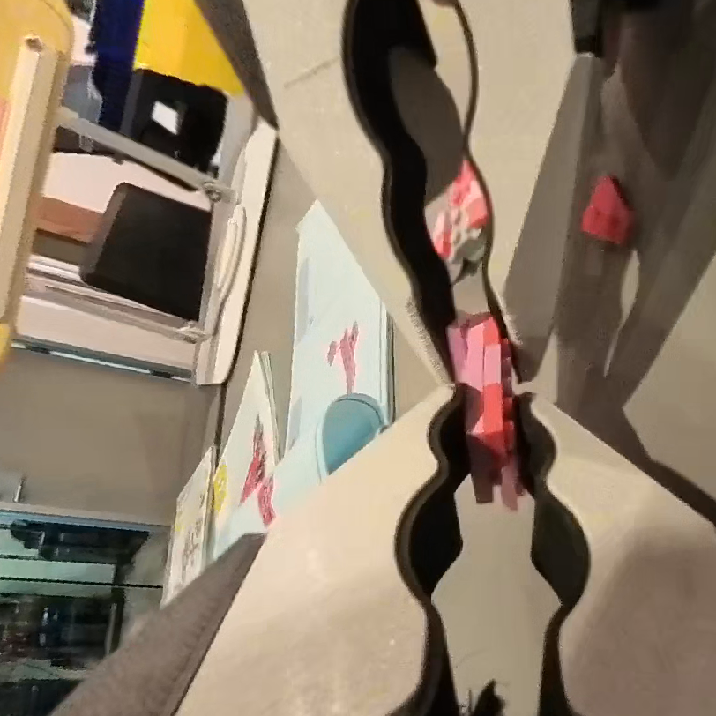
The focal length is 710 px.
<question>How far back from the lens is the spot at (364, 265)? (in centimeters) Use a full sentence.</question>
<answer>In camera coordinates, the spot at (364, 265) has a depth of 16.1 centimeters.</answer>
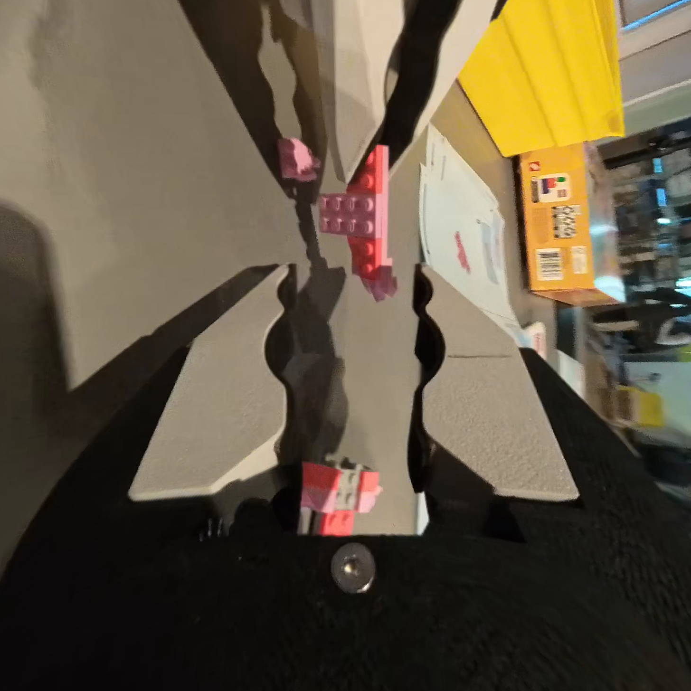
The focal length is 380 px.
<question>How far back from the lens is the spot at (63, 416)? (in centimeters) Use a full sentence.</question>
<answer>In camera coordinates, the spot at (63, 416) has a depth of 10.6 centimeters.</answer>
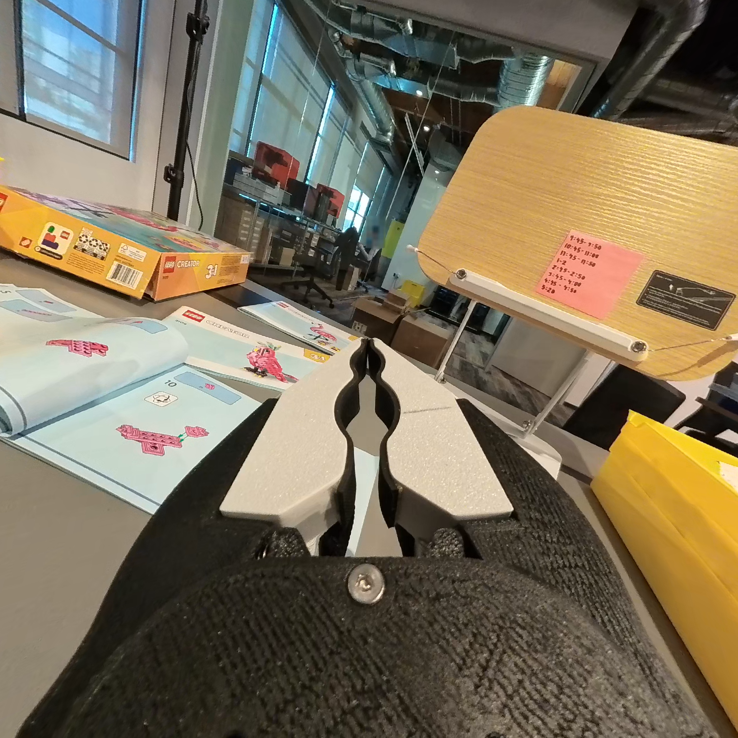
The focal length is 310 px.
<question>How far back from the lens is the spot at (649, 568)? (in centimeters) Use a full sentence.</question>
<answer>In camera coordinates, the spot at (649, 568) has a depth of 25.4 centimeters.</answer>
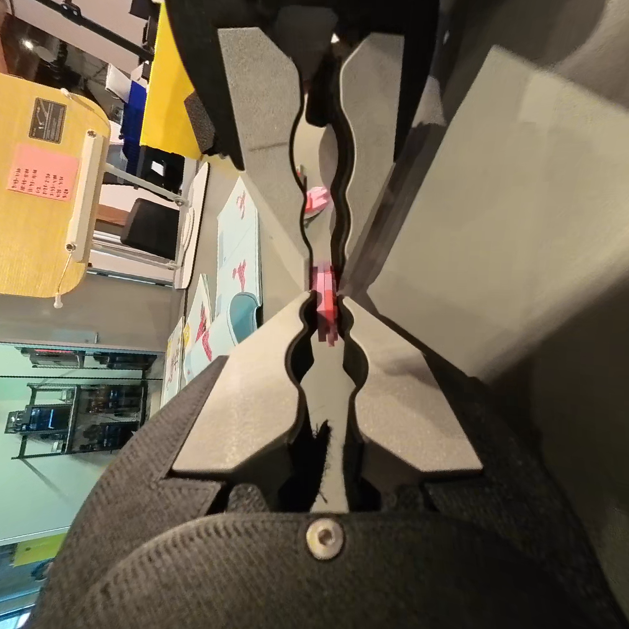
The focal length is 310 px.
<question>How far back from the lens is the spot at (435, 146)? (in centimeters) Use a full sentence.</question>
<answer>In camera coordinates, the spot at (435, 146) has a depth of 14.0 centimeters.</answer>
